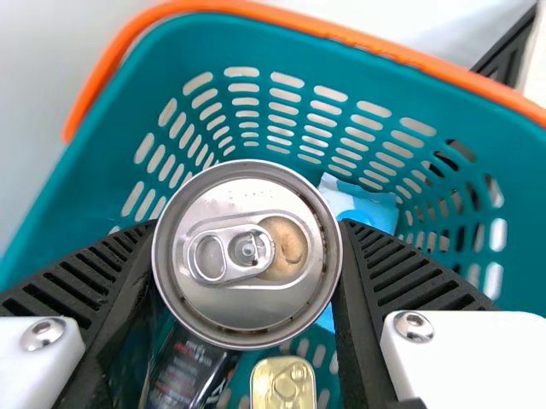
The purple can located at (205, 200) lies, in relation to the teal basket located at (341, 63), on the left side of it in the image.
With the purple can located at (205, 200) as reference, camera depth of the teal basket located at (341, 63): farther.
In this shot, the vertical image direction of the teal basket located at (341, 63) with respect to the purple can located at (205, 200) is up.
